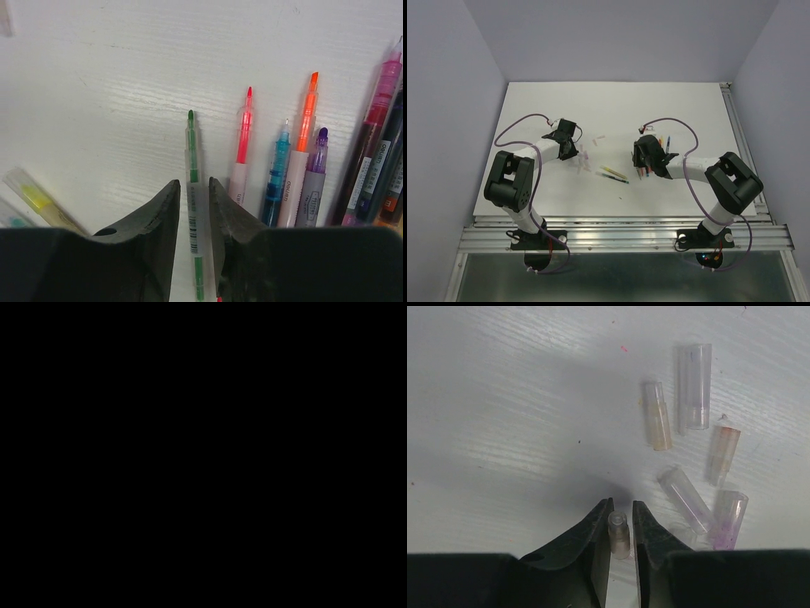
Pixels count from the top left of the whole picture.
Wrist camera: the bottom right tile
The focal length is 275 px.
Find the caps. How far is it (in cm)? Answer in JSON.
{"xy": [695, 386], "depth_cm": 13.6}
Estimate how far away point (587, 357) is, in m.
0.127
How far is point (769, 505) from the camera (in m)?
0.166
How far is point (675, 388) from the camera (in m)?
0.136
